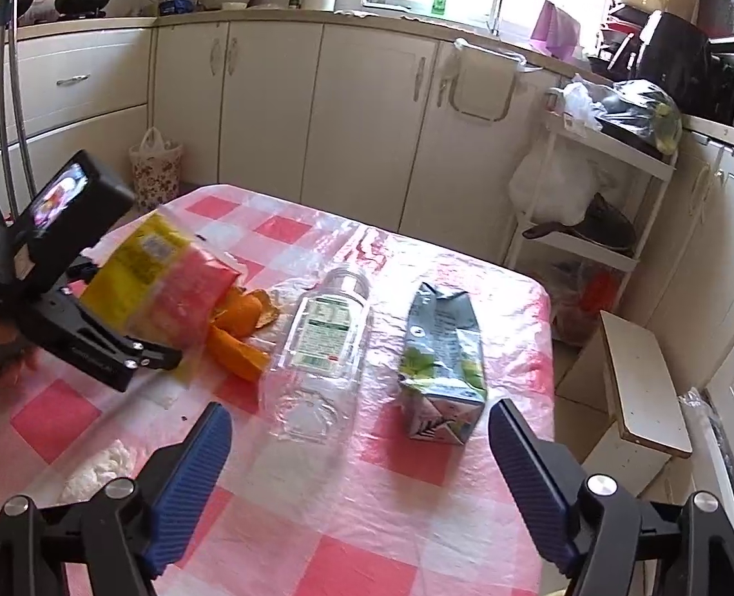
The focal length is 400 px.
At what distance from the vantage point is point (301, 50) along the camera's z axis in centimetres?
96.6

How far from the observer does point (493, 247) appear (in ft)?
3.490

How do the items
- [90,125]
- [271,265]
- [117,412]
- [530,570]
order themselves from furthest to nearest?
[90,125]
[271,265]
[117,412]
[530,570]

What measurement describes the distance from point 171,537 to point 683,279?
912 mm

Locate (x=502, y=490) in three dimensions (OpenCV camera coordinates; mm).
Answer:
(80, 112, 205)

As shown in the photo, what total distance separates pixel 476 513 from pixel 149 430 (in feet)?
0.635

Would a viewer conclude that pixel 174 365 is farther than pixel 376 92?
No

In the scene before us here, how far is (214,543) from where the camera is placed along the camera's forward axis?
15.5 cm

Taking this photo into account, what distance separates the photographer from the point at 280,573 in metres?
0.149

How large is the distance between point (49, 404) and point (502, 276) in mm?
430

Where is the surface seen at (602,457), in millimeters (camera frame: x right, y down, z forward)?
(380, 254, 521)

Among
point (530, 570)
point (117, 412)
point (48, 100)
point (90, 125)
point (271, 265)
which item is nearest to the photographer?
point (530, 570)

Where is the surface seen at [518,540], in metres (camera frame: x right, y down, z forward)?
(0.083, 0.131, 0.176)

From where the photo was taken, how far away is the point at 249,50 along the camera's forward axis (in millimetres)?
997

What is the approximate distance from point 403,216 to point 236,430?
0.959 m

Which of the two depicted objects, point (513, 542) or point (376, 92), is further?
point (376, 92)

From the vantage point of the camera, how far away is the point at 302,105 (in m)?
1.037

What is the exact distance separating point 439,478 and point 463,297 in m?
0.140

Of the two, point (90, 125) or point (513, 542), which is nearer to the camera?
point (513, 542)

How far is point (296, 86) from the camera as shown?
1.016m

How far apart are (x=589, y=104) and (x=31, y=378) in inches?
37.26

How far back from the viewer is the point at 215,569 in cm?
14.3

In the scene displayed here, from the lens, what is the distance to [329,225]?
0.450 meters
